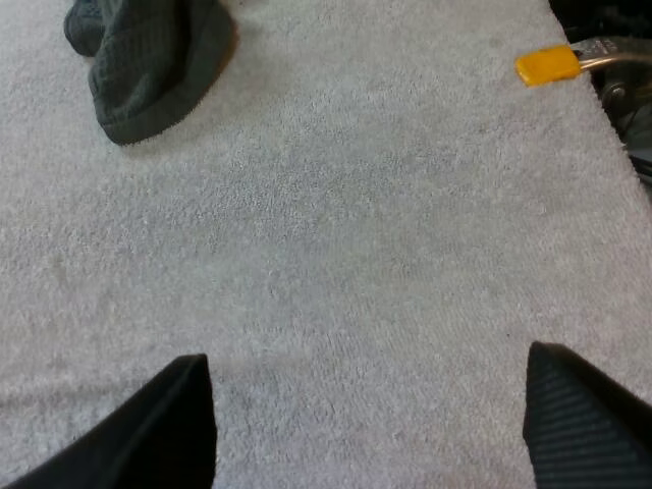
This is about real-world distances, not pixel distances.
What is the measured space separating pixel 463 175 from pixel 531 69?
9.7cm

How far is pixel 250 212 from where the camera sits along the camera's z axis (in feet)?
1.033

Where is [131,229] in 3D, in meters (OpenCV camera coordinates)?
(-0.106, -0.013, 0.326)

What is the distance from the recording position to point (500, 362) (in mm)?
239

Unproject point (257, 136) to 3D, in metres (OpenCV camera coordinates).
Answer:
(-0.043, -0.067, 0.350)

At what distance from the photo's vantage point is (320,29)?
40.8cm

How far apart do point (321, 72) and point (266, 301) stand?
0.539 ft

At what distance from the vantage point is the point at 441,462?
223mm

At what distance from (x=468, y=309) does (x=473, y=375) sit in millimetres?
30

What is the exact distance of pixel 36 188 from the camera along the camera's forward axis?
0.364 m

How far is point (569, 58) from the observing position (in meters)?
0.353

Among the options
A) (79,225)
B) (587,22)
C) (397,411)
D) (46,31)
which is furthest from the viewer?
(587,22)

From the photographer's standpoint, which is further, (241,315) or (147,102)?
(147,102)

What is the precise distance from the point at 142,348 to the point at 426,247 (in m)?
0.136

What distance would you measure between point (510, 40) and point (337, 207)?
0.151 meters

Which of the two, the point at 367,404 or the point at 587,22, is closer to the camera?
the point at 367,404

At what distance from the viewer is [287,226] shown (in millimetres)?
304

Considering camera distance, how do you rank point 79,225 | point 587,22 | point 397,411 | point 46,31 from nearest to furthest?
point 397,411, point 79,225, point 46,31, point 587,22

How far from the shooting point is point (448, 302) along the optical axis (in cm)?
26.0

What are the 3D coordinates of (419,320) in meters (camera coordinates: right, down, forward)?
(0.036, 0.028, 0.257)

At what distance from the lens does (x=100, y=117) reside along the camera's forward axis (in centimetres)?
37.9

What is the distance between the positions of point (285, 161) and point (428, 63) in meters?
0.106

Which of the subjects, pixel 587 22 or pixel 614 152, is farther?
pixel 587 22
